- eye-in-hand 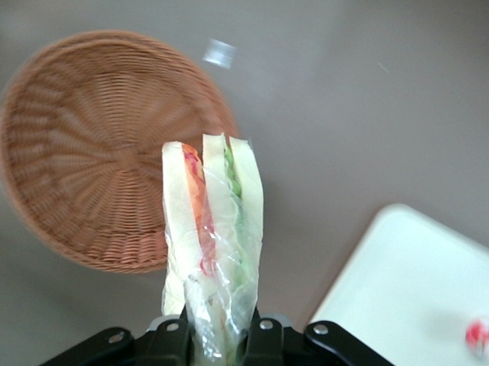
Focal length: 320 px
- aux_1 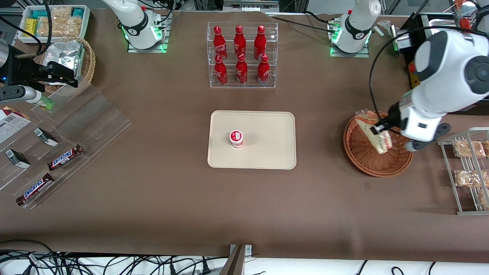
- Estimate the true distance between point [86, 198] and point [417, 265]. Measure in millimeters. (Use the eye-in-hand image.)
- About 486 millimeters
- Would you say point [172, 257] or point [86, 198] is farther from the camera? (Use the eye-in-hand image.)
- Point [86, 198]
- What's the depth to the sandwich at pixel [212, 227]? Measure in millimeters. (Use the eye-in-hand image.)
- About 128 millimeters
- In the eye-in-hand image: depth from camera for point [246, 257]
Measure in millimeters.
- About 125 millimeters
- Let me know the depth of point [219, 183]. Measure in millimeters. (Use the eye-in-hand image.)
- About 140 millimeters
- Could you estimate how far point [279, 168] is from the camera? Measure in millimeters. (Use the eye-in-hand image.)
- About 439 millimeters
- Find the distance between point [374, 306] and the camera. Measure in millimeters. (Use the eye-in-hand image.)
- About 481 millimeters
